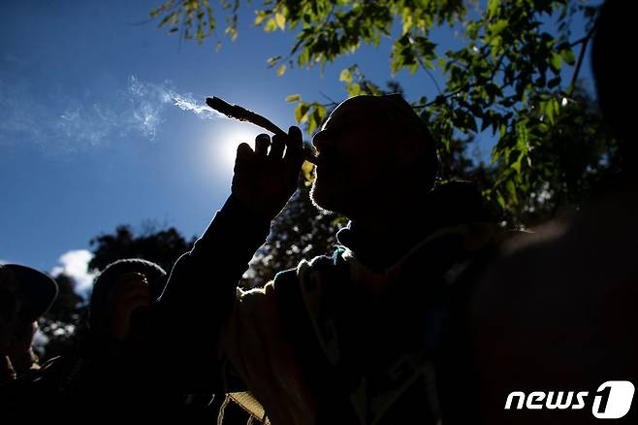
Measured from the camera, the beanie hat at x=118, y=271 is 1.45 meters away.
